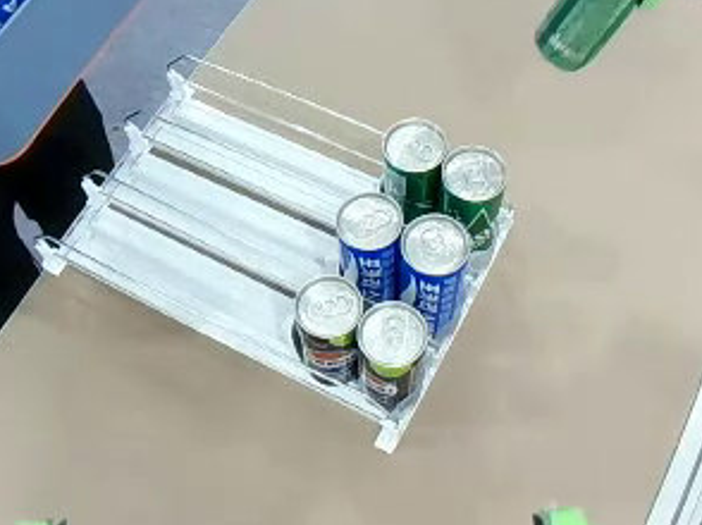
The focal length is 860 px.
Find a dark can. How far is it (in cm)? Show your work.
Position in the image: (392, 330)
Endpoints: (361, 356), (421, 356)
Apparent size = 421 - 361 = 60 px
Actual size ~ 4.4 cm
Depth = focal length * actual size / apparent size = 860 * 4.4 / 60 = 63.1 cm
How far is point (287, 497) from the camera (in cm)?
69.8
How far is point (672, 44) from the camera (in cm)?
87.6
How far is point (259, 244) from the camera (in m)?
0.801
